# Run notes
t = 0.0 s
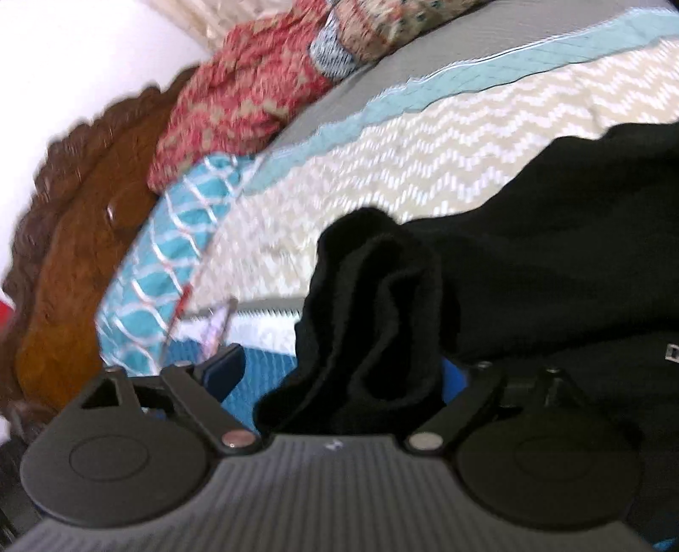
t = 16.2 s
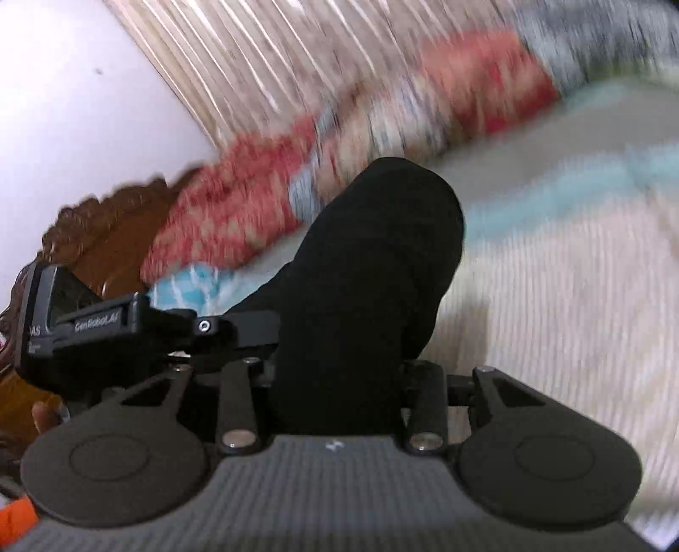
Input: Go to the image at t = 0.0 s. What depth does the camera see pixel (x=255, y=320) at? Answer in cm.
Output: 34.8cm
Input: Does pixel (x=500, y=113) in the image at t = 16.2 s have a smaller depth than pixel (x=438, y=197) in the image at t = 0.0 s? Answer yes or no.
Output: no
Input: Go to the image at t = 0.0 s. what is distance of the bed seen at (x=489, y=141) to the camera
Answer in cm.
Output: 24.3cm
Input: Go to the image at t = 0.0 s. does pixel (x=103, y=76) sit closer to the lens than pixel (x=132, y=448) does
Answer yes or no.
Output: no
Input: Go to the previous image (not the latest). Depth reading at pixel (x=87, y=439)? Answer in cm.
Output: 4.4cm
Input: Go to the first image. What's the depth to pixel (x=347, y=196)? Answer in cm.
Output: 34.1cm
